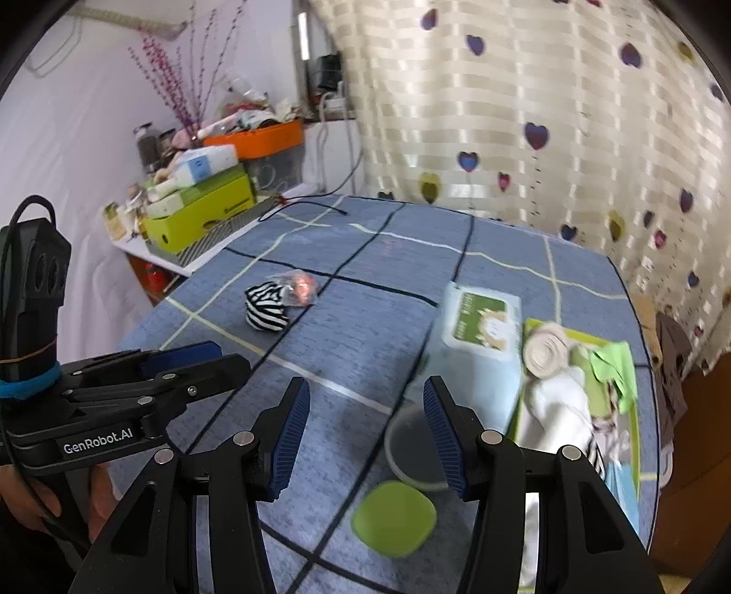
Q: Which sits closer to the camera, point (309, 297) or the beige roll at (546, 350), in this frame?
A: The beige roll at (546, 350).
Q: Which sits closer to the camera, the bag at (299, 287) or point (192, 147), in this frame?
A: The bag at (299, 287).
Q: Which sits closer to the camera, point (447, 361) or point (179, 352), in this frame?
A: Point (179, 352).
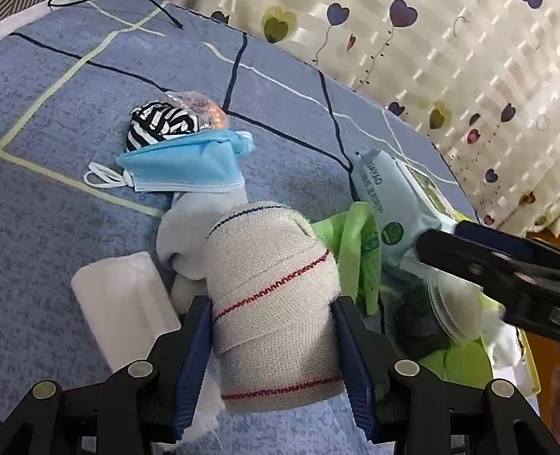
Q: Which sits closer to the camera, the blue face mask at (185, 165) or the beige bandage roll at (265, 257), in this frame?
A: The beige bandage roll.
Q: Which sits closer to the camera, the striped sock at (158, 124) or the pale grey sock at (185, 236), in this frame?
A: The pale grey sock.
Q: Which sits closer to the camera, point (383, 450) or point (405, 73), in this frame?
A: Point (383, 450).
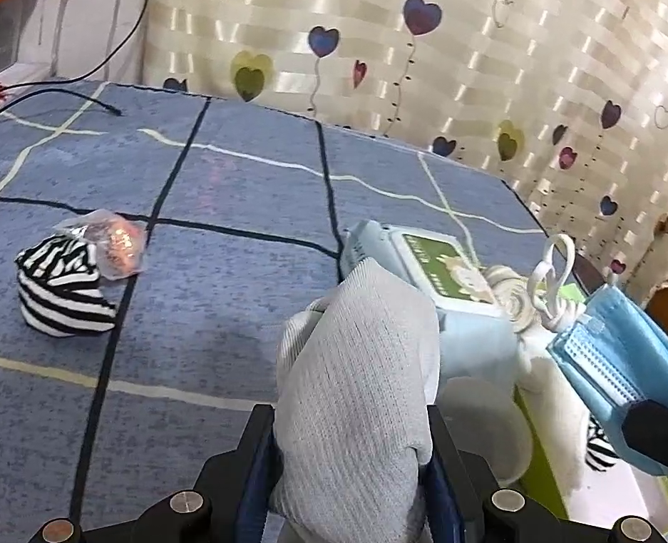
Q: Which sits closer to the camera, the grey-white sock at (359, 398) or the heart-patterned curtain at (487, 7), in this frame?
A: The grey-white sock.
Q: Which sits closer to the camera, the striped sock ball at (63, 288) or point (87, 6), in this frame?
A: The striped sock ball at (63, 288).
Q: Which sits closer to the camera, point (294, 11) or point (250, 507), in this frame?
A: Point (250, 507).
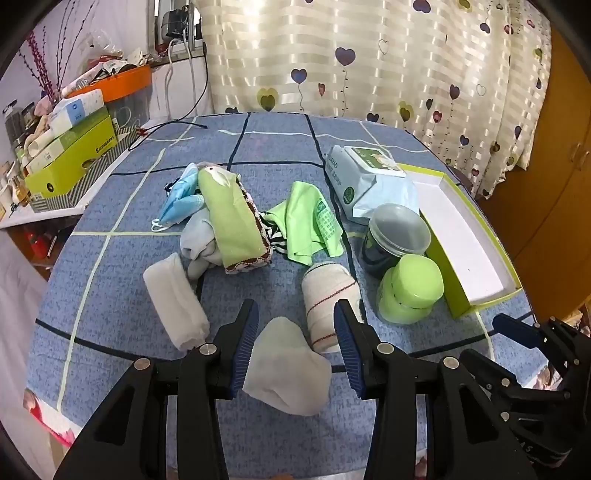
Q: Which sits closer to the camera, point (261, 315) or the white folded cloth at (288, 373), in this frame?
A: The white folded cloth at (288, 373).
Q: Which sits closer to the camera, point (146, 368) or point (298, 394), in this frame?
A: Point (146, 368).
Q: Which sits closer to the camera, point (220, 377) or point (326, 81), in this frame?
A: Point (220, 377).
